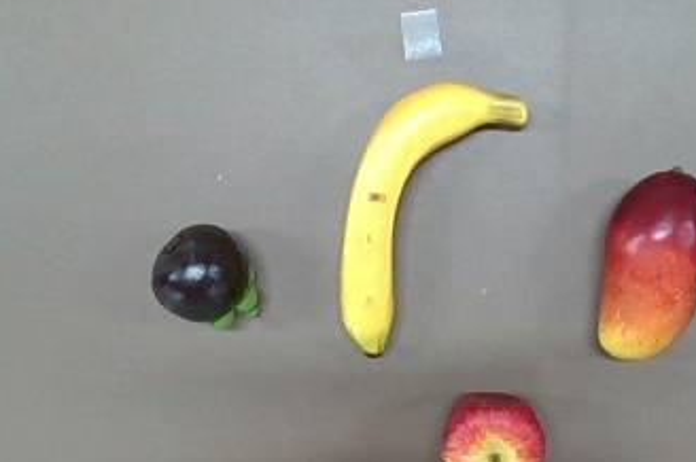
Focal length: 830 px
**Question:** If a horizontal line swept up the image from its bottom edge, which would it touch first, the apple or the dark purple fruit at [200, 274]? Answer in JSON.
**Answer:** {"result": "the apple"}

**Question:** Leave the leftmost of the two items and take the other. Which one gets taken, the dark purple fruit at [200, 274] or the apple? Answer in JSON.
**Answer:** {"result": "the apple"}

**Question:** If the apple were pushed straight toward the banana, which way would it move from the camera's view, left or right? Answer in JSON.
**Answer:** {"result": "left"}

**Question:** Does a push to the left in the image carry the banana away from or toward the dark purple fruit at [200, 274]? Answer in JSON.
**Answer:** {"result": "toward"}

